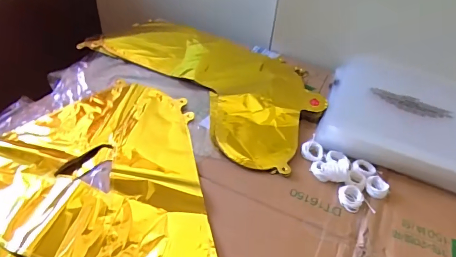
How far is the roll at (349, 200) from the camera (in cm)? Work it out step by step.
Opposite edges: (351, 185), (351, 212)
Physical span ≈ 3.3 cm
Span in pixels = 212 - 185 = 27 px
Focal length ≈ 370 px
Distance from the camera = focal length × physical span / span in pixels = 370 × 3.3 / 27 = 45.2 cm
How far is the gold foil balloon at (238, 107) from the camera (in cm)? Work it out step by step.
Opposite edges: (98, 36), (289, 173)
Physical span ≈ 37.8 cm
Span in pixels = √((289 - 98)² + (173 - 36)²) = 235 px
Distance from the camera = focal length × physical span / span in pixels = 370 × 37.8 / 235 = 59.5 cm
